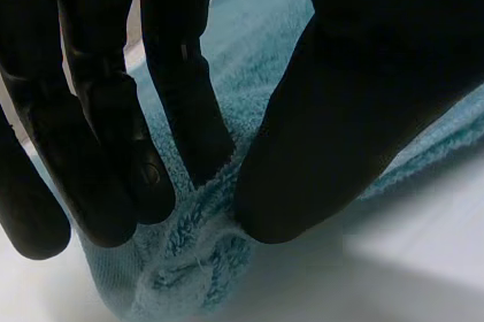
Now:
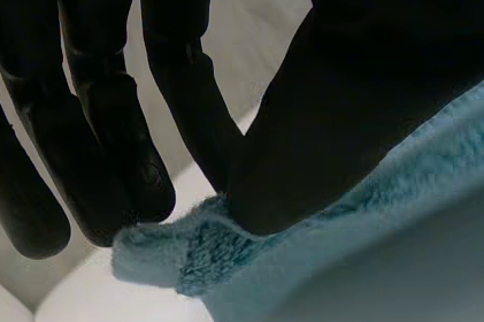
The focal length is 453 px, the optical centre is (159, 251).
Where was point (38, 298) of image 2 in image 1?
out of view
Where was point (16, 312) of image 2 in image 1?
out of view
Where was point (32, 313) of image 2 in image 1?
out of view
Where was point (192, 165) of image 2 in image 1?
hidden
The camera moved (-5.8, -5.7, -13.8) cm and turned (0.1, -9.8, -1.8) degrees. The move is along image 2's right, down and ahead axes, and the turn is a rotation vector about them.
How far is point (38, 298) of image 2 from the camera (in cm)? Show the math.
Same point in image 1: out of view, so can't triangulate
Depth ~ 74.6 cm
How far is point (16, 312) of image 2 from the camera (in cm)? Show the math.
Same point in image 1: out of view, so can't triangulate
Depth ~ 67.9 cm
